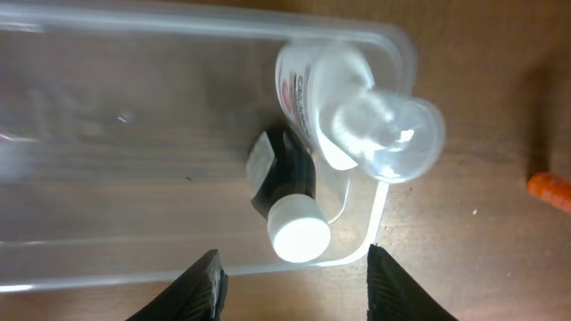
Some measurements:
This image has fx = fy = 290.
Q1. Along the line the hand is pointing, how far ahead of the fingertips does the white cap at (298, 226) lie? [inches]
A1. 1.6

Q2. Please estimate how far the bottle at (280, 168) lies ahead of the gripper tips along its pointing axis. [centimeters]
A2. 8.5

